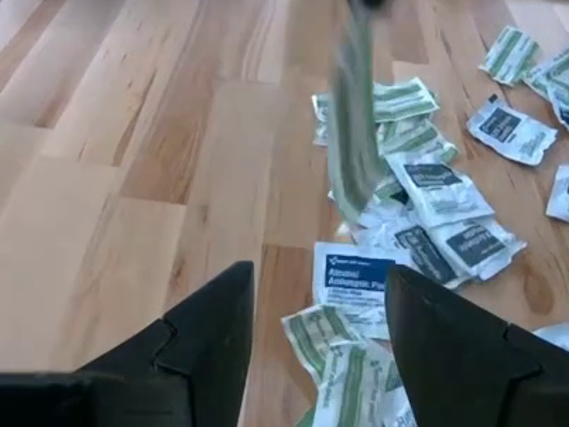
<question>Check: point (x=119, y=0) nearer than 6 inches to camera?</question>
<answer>No.</answer>
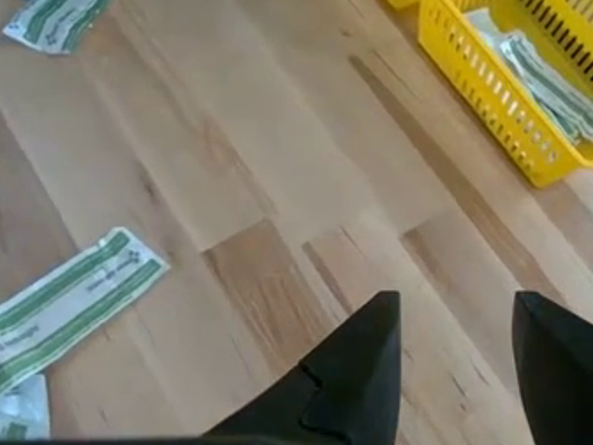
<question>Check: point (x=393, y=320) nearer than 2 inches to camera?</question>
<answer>No.</answer>
